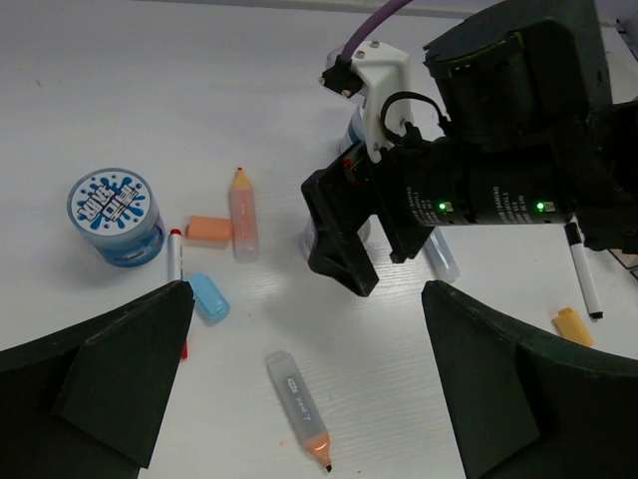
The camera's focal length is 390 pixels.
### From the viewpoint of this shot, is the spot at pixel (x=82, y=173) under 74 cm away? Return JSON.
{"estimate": true}

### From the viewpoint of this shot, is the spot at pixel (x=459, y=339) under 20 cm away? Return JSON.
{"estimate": true}

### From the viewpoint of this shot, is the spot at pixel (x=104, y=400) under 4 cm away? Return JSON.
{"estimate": false}

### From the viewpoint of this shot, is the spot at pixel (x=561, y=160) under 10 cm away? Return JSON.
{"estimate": false}

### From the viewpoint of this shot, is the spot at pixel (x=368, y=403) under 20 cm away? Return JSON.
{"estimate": false}

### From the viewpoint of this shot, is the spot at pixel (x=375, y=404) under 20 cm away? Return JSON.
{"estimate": false}

